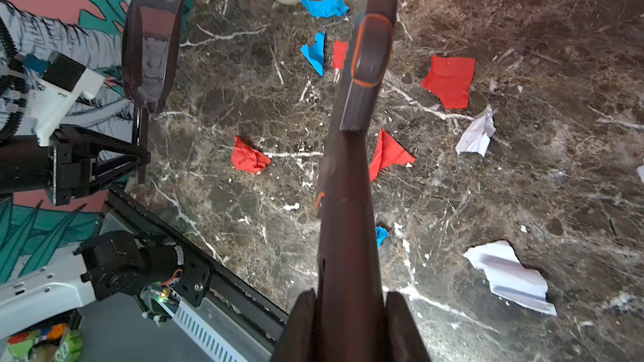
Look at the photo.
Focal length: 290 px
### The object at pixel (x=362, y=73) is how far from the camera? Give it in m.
0.118m

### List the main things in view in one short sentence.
Red, blue and white scraps lie on a brown marbled surface, with a long dark brown object in front and robot parts at the left.

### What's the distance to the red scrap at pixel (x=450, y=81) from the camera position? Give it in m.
0.394m

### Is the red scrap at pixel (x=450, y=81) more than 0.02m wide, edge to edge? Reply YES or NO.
YES

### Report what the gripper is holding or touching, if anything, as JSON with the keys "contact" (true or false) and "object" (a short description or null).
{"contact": true, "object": "long dark brown object with orange trim"}

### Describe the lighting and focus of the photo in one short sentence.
The surface is evenly lit and fairly sharp, while the closest part of the long object in front is blurry.

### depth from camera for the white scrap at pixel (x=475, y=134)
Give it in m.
0.353m

